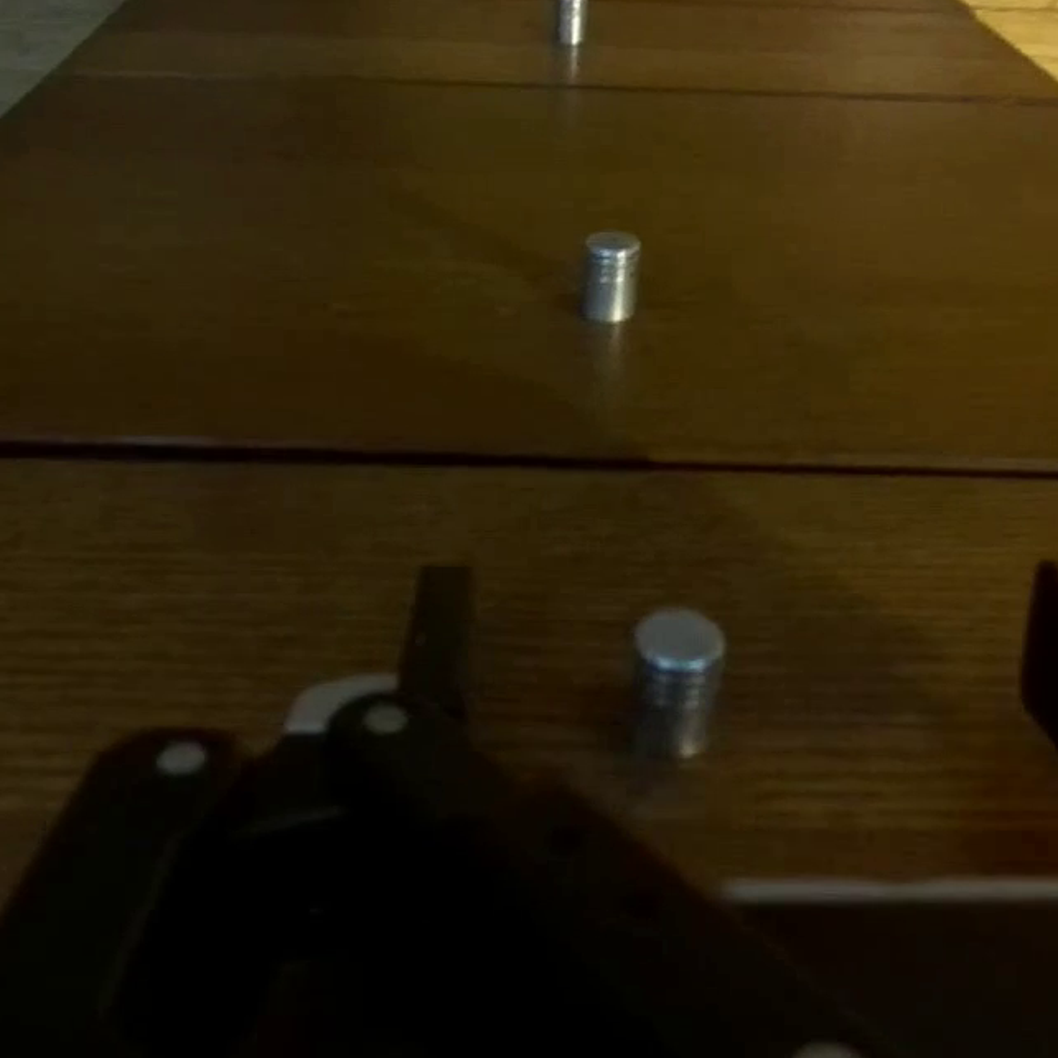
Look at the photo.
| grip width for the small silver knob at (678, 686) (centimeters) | 1 |
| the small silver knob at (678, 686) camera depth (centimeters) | 16 |
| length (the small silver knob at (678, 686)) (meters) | 0.02 |
